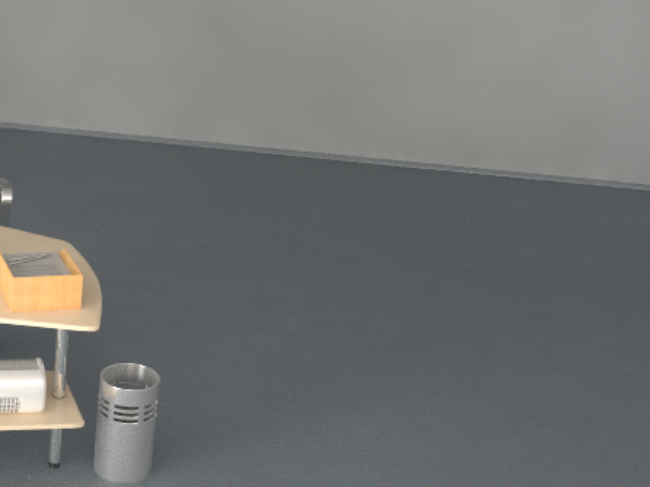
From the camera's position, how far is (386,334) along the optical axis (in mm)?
6002

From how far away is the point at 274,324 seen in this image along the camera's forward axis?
19.5 ft

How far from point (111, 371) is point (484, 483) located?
1441mm

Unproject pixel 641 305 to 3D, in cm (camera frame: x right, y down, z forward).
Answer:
(158, 31, 678)

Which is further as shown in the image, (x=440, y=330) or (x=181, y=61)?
(x=181, y=61)

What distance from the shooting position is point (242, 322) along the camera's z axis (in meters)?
5.90

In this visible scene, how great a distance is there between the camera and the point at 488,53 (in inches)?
331

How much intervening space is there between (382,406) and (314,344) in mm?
583

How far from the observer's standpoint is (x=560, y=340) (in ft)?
20.4

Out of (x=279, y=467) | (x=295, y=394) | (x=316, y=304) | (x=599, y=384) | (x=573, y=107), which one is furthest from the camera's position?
(x=573, y=107)

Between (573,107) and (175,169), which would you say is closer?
(175,169)

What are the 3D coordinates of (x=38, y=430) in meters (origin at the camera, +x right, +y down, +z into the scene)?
(-1.06, 0.70, 4.73)

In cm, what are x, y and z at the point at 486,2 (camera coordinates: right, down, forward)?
(99, -150, 828)

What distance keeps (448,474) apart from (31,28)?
4572mm

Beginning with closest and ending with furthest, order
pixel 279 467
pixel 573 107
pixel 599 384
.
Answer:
pixel 279 467 < pixel 599 384 < pixel 573 107

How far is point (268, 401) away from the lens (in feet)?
17.1

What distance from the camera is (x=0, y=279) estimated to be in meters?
4.07

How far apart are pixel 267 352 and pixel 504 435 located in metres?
1.08

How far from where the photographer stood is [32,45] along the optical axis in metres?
8.16

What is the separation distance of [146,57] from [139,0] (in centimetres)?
37

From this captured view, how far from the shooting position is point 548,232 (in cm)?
769

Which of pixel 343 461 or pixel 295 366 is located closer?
pixel 343 461

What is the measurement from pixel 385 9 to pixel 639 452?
386 centimetres
